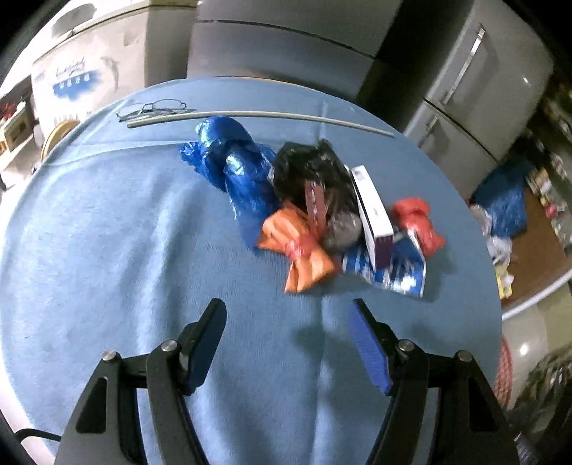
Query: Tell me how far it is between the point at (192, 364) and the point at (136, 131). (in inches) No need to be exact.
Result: They're about 13 in apart.
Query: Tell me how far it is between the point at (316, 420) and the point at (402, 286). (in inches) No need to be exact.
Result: They're about 6 in apart.
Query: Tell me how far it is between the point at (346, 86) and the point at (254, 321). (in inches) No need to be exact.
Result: They're about 28 in apart.
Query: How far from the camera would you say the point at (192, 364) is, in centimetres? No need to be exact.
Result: It's 7 cm away.
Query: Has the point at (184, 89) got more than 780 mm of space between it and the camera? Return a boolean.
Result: False
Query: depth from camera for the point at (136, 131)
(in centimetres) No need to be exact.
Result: Depth: 24 cm.
